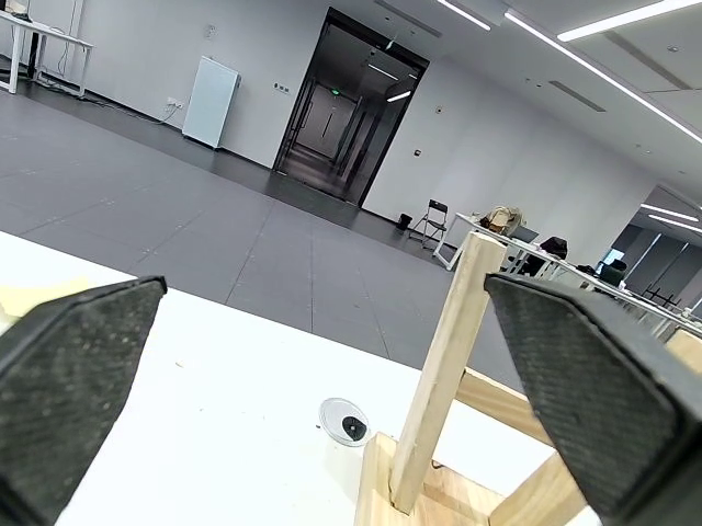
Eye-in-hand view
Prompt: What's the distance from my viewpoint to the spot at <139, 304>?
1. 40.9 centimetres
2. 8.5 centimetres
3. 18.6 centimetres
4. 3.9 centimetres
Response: 2

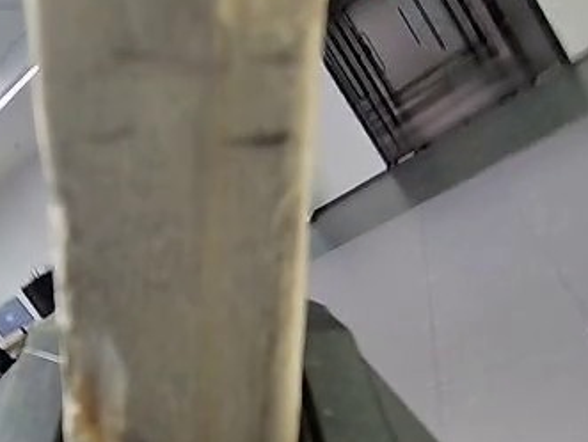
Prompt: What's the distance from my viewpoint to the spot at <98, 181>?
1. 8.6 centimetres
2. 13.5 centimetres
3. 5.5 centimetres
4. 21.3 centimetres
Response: 3

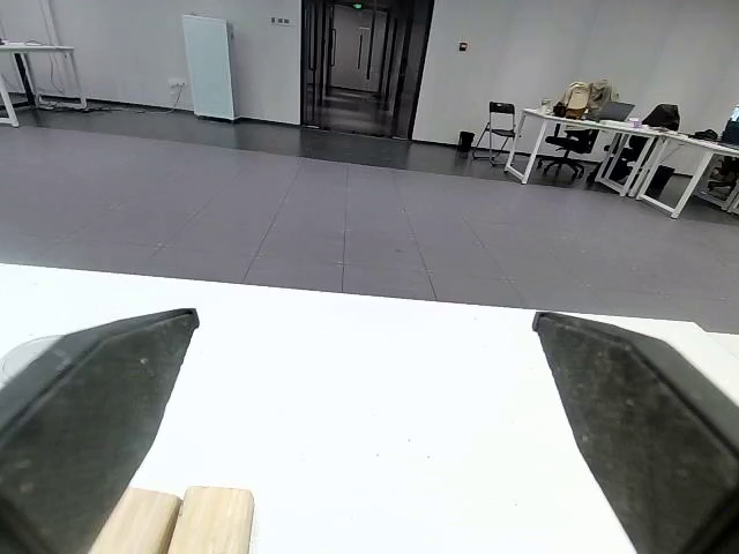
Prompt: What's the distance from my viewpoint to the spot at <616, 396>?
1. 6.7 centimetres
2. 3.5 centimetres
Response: 1

